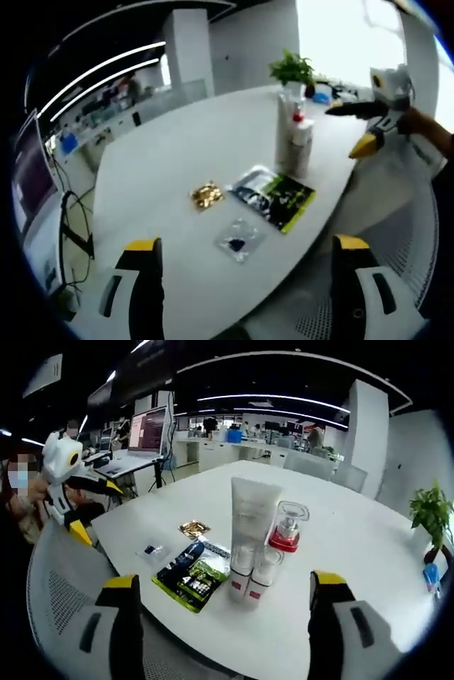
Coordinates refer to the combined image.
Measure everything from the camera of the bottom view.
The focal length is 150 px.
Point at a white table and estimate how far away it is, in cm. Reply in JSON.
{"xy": [334, 552], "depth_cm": 30.7}
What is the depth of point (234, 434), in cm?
270.1
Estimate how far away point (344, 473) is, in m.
1.48
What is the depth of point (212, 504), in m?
0.51
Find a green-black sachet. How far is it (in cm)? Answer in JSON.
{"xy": [192, 573], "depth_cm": 25.6}
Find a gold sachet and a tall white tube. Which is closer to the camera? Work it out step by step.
Gold sachet: at (192, 529), depth ≈ 38.3 cm
Tall white tube: at (251, 508), depth ≈ 17.3 cm
Compare the depths: 17.3 < 38.3
Closer: tall white tube
